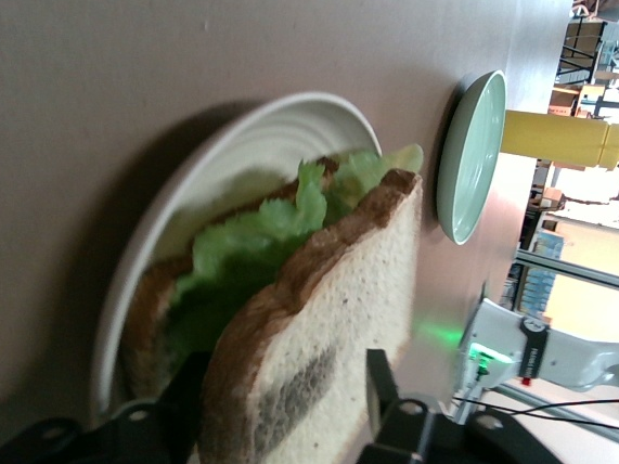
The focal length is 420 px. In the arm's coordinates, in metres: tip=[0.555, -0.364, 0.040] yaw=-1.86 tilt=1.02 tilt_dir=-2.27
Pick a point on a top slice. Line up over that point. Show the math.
Top slice: at (323, 316)
Going straight down, the gripper lands at: (289, 370)
Gap right in the picture ≈ 0.001 m
Gap up in the picture ≈ 0.033 m
Picture right, in the arm's axes = (cos(yaw), sin(yaw)) = (cos(-1.86), sin(-1.86)) = (-0.285, -0.958)
Picture up, in the arm's axes = (-sin(yaw), cos(yaw)) = (0.958, -0.285)
Move = gap right × picture right + gap up × picture up = 0.001 × (-0.285, -0.958) + 0.033 × (0.958, -0.285) = (0.031, -0.010) m
Target = tip + move = (0.555, -0.364) + (0.031, -0.010) = (0.586, -0.374) m
Length of the move = √(0.031² + (-0.010)²) = 0.033 m
Lined up already (within 0.02 m)? 0.033 ≥ 0.02, so no
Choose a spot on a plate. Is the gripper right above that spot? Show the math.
Plate: at (236, 153)
Going straight down, the gripper lands at: (289, 370)
Gap right in the picture ≈ 0.025 m (measured in the arm's xy plane; from this camera angle, the point appears left of the landing spot)
Gap up in the picture ≈ 0.075 m
Picture right, in the arm's axes = (cos(yaw), sin(yaw)) = (cos(-1.86), sin(-1.86)) = (-0.285, -0.958)
Picture up, in the arm's axes = (-sin(yaw), cos(yaw)) = (0.958, -0.285)
Move = gap right × picture right + gap up × picture up = 0.025 × (-0.285, -0.958) + 0.075 × (0.958, -0.285) = (0.065, -0.045) m
Target = tip + move = (0.555, -0.364) + (0.065, -0.045) = (0.620, -0.409) m
Length of the move = √(0.065² + (-0.045)²) = 0.079 m
Lined up (within 0.02 m)? 0.079 ≥ 0.02, so no
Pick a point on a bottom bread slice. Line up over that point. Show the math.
Bottom bread slice: at (144, 316)
Going straight down, the gripper lands at: (289, 370)
Gap right in the picture ≈ -0.033 m
Gap up in the picture ≈ 0.035 m
Picture right, in the arm's axes = (cos(yaw), sin(yaw)) = (cos(-1.86), sin(-1.86)) = (-0.285, -0.958)
Picture up, in the arm's axes = (-sin(yaw), cos(yaw)) = (0.958, -0.285)
Move = gap right × picture right + gap up × picture up = -0.033 × (-0.285, -0.958) + 0.035 × (0.958, -0.285) = (0.043, 0.022) m
Target = tip + move = (0.555, -0.364) + (0.043, 0.022) = (0.598, -0.342) m
Length of the move = √(0.043² + 0.022²) = 0.048 m
Lined up already (within 0.02 m)? 0.048 ≥ 0.02, so no
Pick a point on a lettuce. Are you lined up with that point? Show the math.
Lettuce: at (248, 260)
Going straight down, the gripper lands at: (289, 370)
Gap right in the picture ≈ 0.007 m (measured in the arm's xy plane; from this camera angle, the point appears left of the landing spot)
Gap up in the picture ≈ 0.040 m
Picture right, in the arm's axes = (cos(yaw), sin(yaw)) = (cos(-1.86), sin(-1.86)) = (-0.285, -0.958)
Picture up, in the arm's axes = (-sin(yaw), cos(yaw)) = (0.958, -0.285)
Move = gap right × picture right + gap up × picture up = 0.007 × (-0.285, -0.958) + 0.040 × (0.958, -0.285) = (0.036, -0.018) m
Target = tip + move = (0.555, -0.364) + (0.036, -0.018) = (0.591, -0.382) m
Length of the move = √(0.036² + (-0.018)²) = 0.040 m
Lined up (within 0.02 m)? 0.040 ≥ 0.02, so no
